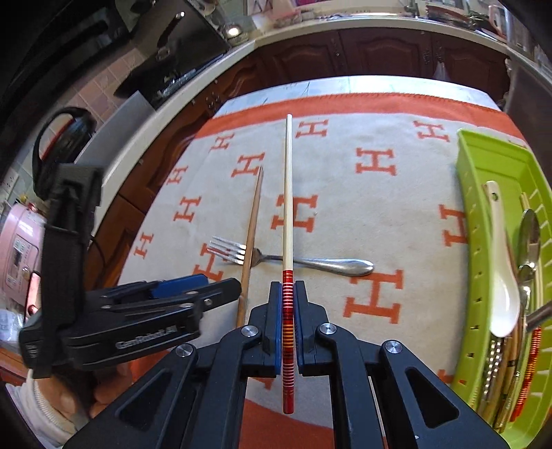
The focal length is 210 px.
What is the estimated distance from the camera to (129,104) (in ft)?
1.125

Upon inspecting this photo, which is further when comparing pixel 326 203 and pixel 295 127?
pixel 295 127

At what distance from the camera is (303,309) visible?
94mm

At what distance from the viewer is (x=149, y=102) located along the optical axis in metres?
0.452

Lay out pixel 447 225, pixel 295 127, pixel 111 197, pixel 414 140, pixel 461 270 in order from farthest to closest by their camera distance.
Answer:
pixel 111 197, pixel 295 127, pixel 414 140, pixel 447 225, pixel 461 270

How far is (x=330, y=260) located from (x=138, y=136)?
0.484 metres

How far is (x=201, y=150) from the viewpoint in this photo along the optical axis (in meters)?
0.374

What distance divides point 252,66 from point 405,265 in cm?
91.6

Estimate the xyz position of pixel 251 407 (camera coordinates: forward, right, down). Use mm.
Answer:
(142, -31, 152)

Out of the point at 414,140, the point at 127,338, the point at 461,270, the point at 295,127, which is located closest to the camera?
the point at 127,338

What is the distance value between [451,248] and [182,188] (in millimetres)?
391

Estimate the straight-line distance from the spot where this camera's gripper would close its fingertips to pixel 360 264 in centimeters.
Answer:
7.8

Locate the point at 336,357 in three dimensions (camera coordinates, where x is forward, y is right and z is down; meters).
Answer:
(0.063, 0.018, 0.042)

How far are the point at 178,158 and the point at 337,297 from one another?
0.541m

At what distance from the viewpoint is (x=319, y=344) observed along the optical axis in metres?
0.074

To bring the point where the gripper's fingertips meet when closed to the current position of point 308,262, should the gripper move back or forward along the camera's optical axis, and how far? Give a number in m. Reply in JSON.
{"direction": "forward", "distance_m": 0.062}

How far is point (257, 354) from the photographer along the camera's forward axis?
6.9 centimetres

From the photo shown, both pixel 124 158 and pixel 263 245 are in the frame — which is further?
pixel 124 158

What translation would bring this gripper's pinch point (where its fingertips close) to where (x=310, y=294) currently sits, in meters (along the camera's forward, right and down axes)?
(0.048, 0.020, 0.012)

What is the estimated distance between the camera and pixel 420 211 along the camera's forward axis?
173 millimetres

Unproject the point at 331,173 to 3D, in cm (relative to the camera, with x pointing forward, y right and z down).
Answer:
(23.2, 5.2, -7.3)

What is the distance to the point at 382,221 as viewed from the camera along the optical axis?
0.603 feet

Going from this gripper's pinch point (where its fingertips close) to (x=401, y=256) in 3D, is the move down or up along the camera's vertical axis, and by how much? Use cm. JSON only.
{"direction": "up", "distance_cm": 2.0}

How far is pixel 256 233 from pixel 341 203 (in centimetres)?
9.6

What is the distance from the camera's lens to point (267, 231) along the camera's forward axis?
0.736 feet

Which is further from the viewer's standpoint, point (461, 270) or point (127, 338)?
point (461, 270)

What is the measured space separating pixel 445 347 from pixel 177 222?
0.358 meters
